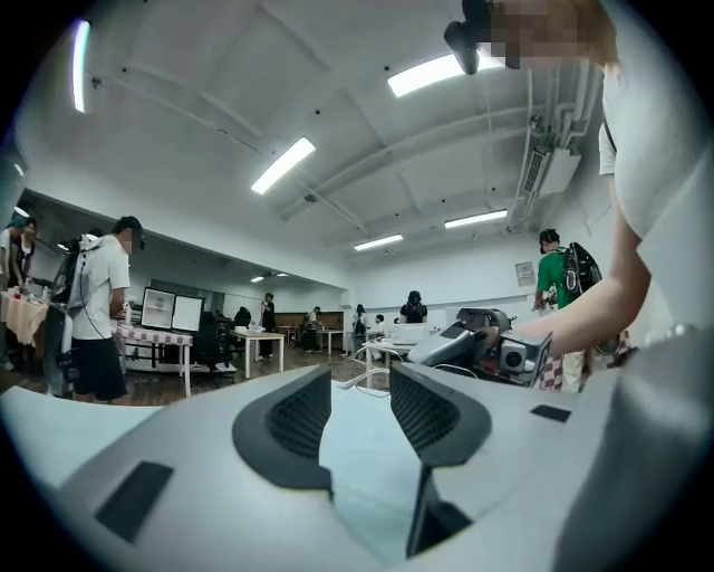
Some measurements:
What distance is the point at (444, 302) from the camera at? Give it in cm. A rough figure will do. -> That's 424cm.
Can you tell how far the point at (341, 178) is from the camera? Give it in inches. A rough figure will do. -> I'd estimate 110in.
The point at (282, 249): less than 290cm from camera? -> no
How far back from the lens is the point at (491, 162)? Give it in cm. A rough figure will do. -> The camera is 203cm from the point at (491, 162).
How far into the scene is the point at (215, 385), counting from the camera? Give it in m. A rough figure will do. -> 1.58m, roughly.
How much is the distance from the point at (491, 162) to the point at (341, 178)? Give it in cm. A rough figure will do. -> Just about 265cm.
